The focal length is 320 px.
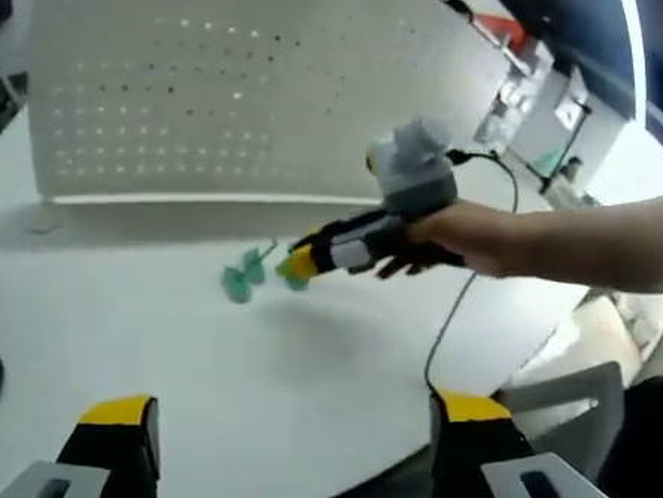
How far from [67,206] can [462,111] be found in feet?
2.096

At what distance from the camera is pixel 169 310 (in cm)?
26.7

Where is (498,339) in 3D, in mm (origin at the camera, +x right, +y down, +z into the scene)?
(268, 140, 439)

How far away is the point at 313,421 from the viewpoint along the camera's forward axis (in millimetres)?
249

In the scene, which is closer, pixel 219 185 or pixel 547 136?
pixel 219 185

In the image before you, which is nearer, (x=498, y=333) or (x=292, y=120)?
(x=292, y=120)

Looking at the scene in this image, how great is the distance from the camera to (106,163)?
0.951 ft

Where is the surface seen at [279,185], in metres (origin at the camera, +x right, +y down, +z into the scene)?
(-0.074, -0.092, 0.449)

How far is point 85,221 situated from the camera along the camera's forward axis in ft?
0.949

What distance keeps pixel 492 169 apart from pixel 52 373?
1707 mm

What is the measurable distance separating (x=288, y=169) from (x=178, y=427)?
350 mm

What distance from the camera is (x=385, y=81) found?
0.394 m

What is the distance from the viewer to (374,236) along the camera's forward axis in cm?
26.2

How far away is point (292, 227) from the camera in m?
0.434

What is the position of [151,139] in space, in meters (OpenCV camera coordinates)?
(-0.201, -0.127, 0.303)

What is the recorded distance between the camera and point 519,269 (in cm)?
23.7

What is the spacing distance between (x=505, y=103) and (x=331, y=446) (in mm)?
4877

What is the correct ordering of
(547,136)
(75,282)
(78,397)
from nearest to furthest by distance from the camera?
(78,397) → (75,282) → (547,136)

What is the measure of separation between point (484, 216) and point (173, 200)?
36.2 centimetres

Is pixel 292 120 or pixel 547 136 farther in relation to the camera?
pixel 547 136

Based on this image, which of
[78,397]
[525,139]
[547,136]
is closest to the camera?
[78,397]

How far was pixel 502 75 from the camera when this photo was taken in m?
0.483

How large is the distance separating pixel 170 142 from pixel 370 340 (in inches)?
12.69
